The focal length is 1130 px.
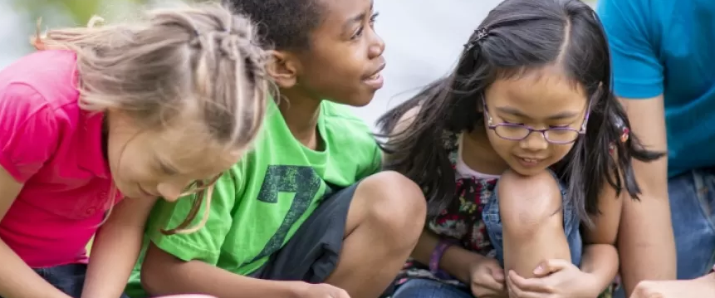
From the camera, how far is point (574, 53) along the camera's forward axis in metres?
3.12

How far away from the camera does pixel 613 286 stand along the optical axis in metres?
3.57

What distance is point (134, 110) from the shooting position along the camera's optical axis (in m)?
2.77

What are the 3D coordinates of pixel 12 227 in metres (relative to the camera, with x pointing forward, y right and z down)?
(3.03, -0.92, 0.21)

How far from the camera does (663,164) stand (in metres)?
3.51

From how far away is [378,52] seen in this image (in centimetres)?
325

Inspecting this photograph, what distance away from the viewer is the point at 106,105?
9.02 ft

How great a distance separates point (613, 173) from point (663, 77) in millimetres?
618

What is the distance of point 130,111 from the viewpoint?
2.78 metres

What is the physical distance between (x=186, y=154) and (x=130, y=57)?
29 cm

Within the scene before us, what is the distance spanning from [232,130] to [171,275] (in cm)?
62

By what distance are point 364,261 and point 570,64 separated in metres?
0.80

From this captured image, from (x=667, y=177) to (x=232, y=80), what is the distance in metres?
1.84

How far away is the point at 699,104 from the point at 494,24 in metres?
0.97

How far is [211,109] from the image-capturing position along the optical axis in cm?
270

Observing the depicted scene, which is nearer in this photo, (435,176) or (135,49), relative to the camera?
(135,49)

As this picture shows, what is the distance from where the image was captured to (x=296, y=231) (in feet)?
11.0

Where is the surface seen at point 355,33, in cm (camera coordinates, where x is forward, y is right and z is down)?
(322, 0, -33)

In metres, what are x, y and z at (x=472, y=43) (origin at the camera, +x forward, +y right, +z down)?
(3.26, 0.33, -0.31)

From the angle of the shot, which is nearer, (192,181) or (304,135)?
(192,181)
